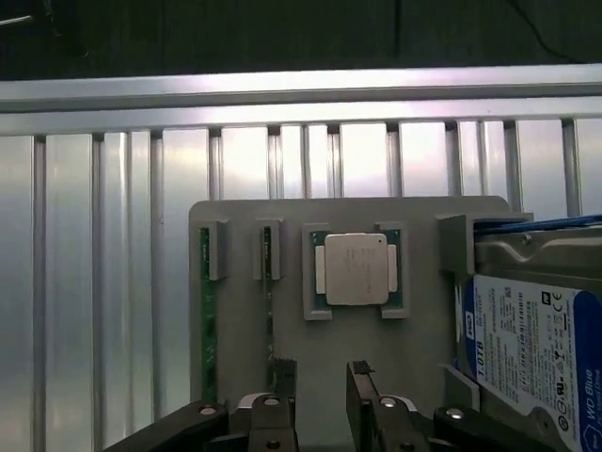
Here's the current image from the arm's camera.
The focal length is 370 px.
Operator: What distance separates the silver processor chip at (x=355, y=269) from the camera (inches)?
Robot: Somewhere near 8.7 inches.
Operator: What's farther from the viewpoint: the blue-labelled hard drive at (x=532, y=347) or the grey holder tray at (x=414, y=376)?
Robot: The grey holder tray, I'd say.
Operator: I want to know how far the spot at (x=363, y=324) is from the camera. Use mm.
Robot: It's roughly 233 millimeters from the lens.
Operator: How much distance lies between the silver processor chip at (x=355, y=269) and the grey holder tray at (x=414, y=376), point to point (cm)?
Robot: Close to 7.9 centimeters.
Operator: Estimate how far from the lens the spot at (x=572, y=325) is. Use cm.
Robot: 13.1 centimeters from the camera.
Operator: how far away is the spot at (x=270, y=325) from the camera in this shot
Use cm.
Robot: That's 23.0 centimeters.
